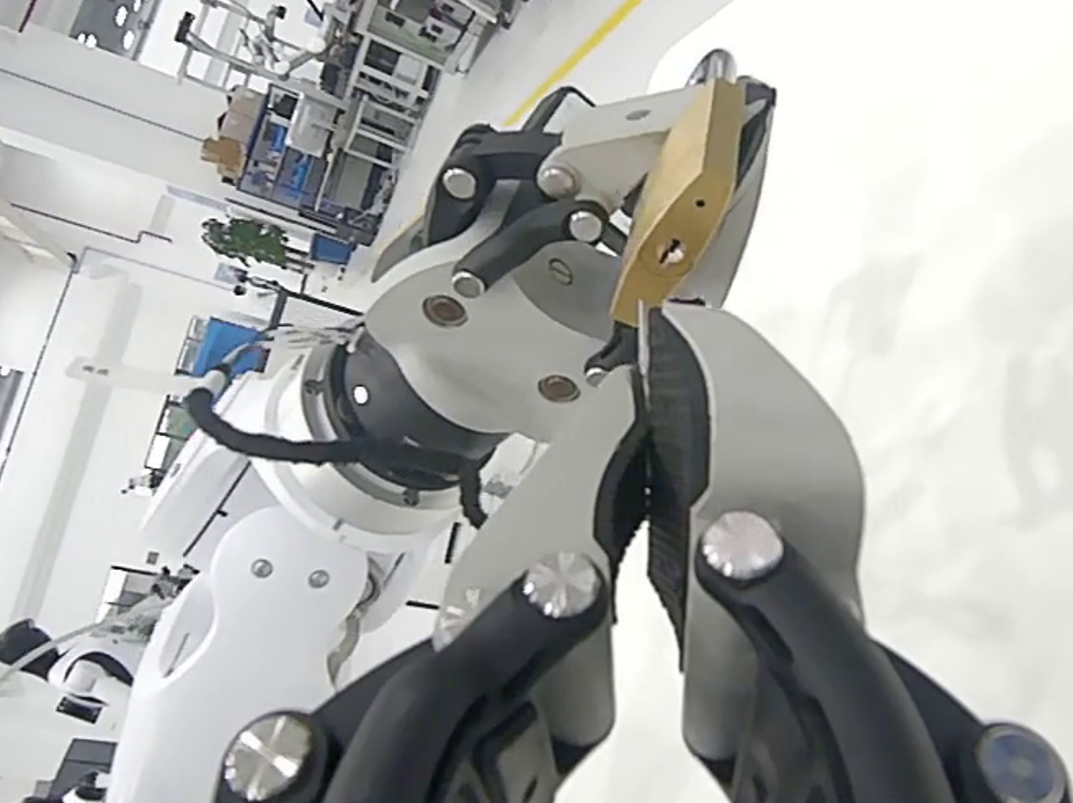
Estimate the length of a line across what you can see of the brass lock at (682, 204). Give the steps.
Physical size ≈ 5.5 cm
Opposite edges: (640, 317), (729, 81)
Apparent size = √((729 − 640)² + (317 − 81)²) = 252 px
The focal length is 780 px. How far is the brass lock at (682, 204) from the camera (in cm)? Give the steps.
Depth = focal length × physical size ÷ apparent size = 780 × 5.5 ÷ 252 = 17.0 cm
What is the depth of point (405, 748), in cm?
6.9
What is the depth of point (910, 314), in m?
0.351
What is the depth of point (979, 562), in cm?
28.7
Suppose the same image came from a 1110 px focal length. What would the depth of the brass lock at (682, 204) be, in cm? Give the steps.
Depth = focal length × physical size ÷ apparent size = 1110 × 5.5 ÷ 252 = 24.2 cm
